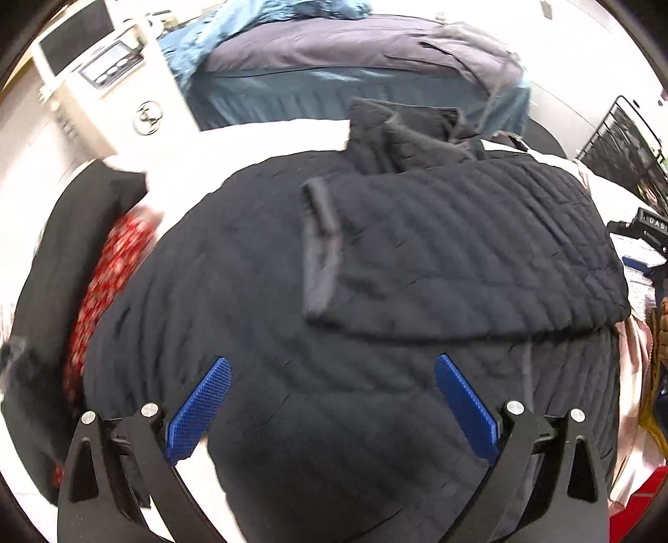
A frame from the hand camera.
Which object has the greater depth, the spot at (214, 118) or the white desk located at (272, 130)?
The spot at (214, 118) is the more distant one.
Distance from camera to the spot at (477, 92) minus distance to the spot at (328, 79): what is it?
Close to -17.6 cm.
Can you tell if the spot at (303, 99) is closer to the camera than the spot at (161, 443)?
No.
